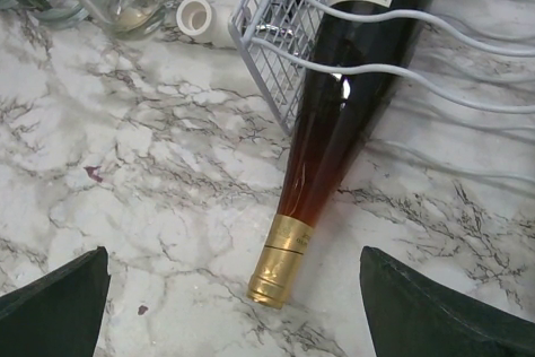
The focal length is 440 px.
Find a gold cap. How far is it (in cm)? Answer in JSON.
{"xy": [289, 235], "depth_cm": 30.6}
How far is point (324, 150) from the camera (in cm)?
30.8
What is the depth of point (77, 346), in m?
0.122
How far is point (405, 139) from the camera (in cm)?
35.3
